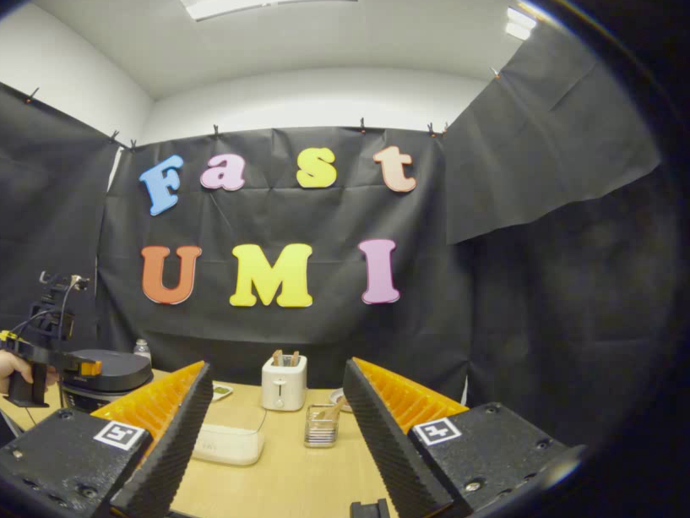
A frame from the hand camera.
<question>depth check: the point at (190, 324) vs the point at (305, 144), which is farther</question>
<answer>point at (305, 144)</answer>
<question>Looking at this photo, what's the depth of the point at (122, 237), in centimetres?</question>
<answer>98.5</answer>
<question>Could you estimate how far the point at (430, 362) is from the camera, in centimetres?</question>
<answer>111.6</answer>
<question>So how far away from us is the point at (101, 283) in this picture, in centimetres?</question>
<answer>90.6</answer>
